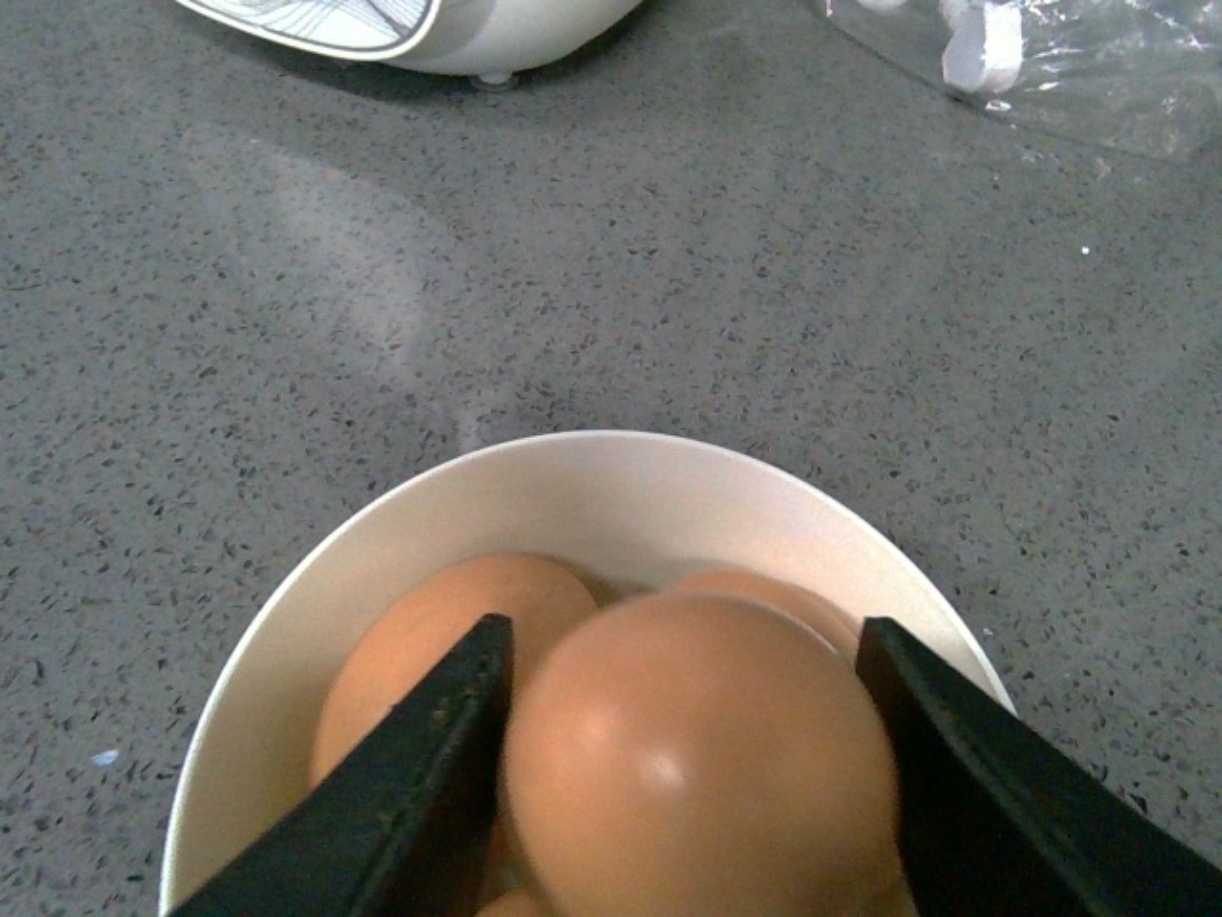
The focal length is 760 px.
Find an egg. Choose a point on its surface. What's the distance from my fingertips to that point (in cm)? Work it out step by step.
Where the fingertips would meet: at (671, 639), depth ≈ 10.0 cm
Egg: at (697, 765), depth ≈ 6.9 cm
Ahead = object depth − fingertip depth = 6.9 − 10.0 = -3.1 cm
Right of the fingertips ≈ 0.0 cm
Down from the fingertips ≈ 0.5 cm
Distance = √(ahead² + right² + down²) = √((-3.1)² + 0.0² + 0.5²) = 3.1 cm
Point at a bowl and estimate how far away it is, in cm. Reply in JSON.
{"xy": [642, 511], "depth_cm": 13.6}
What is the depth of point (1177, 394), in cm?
22.3
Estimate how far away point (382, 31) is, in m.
0.240
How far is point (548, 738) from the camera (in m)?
0.076
